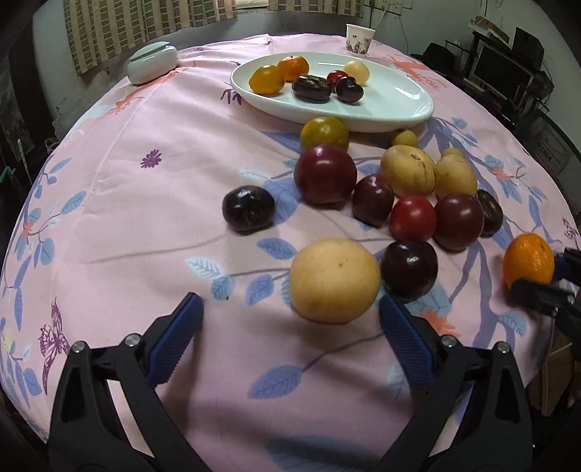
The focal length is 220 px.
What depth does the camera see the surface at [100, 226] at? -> Roughly 14.0cm.
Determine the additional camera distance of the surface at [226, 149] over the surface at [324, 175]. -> by 5.7cm
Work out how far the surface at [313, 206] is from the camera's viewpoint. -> That's 14.5cm.
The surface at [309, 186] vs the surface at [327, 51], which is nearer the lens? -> That's the surface at [309, 186].
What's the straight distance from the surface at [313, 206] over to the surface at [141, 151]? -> Approximately 19.7cm.
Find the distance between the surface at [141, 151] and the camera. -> Roughly 19.2cm.
